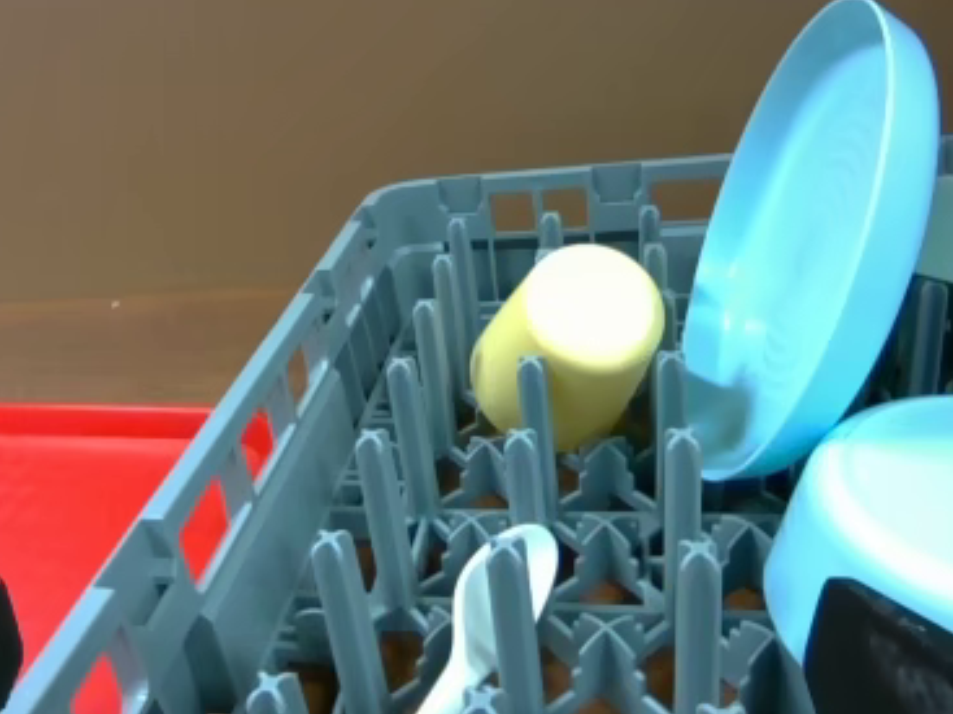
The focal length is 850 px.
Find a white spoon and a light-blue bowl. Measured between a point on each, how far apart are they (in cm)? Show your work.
White spoon: at (473, 658), depth: about 27.1 cm
Light-blue bowl: at (824, 196), depth: about 33.7 cm
Difference across the image: about 21.5 cm
Depth difference = 33.7 - 27.1 = 6.6 cm
Total distance = sqrt(difference across the image^2 + depth difference^2) = sqrt(21.5^2 + 6.6^2) = 22.5 cm
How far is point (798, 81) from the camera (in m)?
0.36
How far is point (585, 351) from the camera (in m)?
0.33
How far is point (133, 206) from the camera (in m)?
0.66
